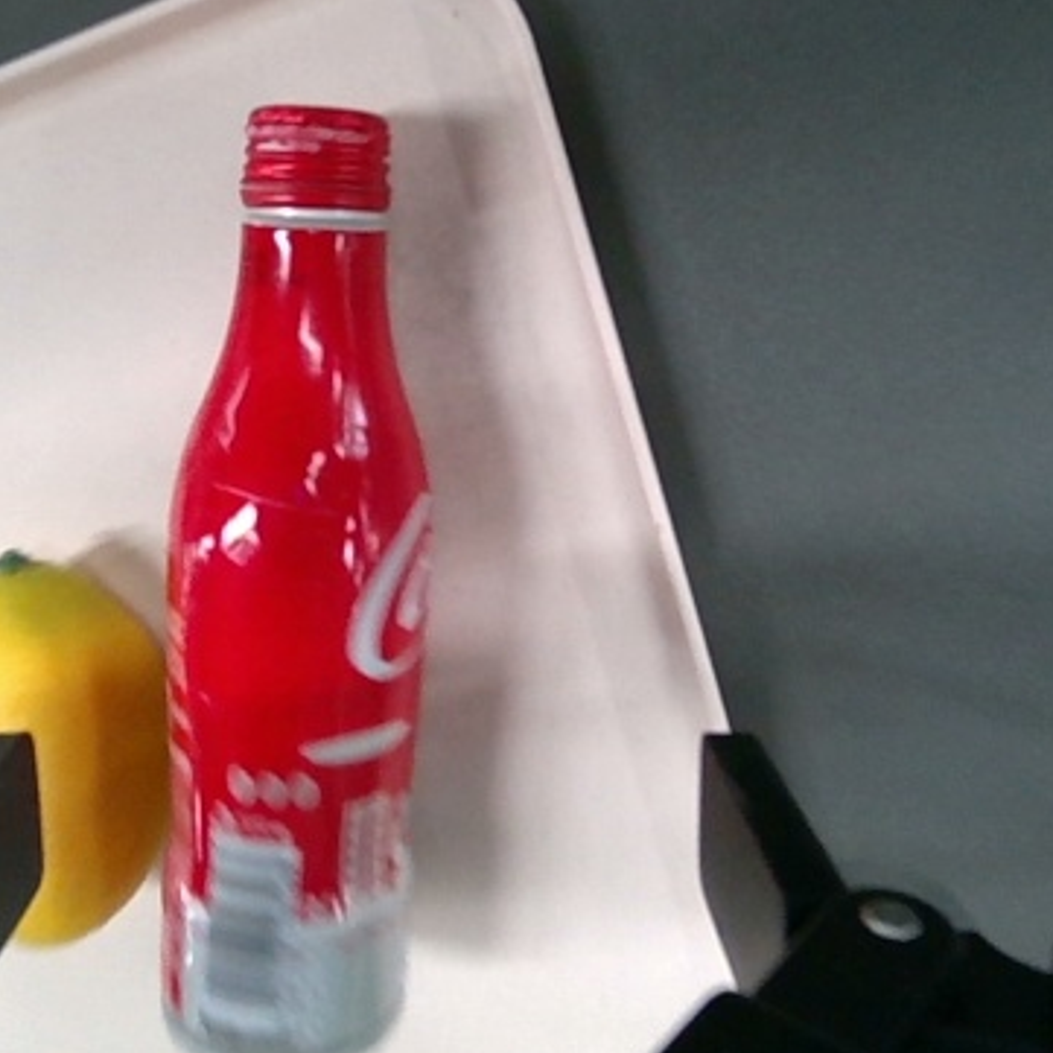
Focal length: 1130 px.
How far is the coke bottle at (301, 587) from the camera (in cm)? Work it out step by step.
Actual span ≈ 4.6 cm
Edges: (166, 579), (426, 595)
Apparent span = √((426 − 166)² + (595 − 579)²) = 260 px
Distance from the camera = focal length × actual span ÷ apparent span = 1130 × 4.6 ÷ 260 = 20.0 cm
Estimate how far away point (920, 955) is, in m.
0.09
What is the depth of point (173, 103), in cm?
23.5
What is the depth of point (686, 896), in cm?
22.2
